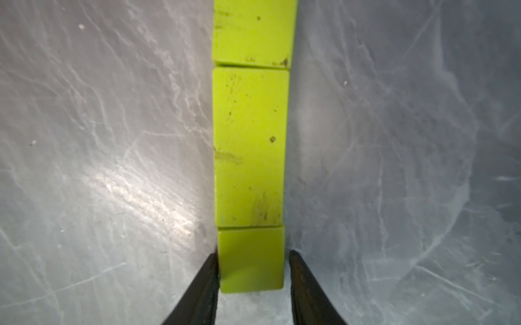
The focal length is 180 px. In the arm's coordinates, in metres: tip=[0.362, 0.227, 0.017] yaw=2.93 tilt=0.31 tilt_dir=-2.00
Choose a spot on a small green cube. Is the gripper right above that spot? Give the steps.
Small green cube: at (250, 262)
Where the gripper would land: (256, 262)
Offset right in the image ≈ -0.003 m
Offset up in the image ≈ 0.009 m
Image right, in the arm's axes = (cos(yaw), sin(yaw)) = (cos(2.93), sin(2.93)) = (-0.978, 0.210)
Image up, in the arm's axes = (-sin(yaw), cos(yaw)) = (-0.210, -0.978)
Move = offset right · image right + offset up · image up = -0.003 · (-0.978, 0.210) + 0.009 · (-0.210, -0.978) = (0.001, -0.009) m
Goal = tip + move = (0.362, 0.227) + (0.001, -0.009) = (0.363, 0.218) m
Distance to move = √(0.001² + (-0.009)²) = 0.009 m
Lined up (within 0.02 m)? 0.009 < 0.02, so yes
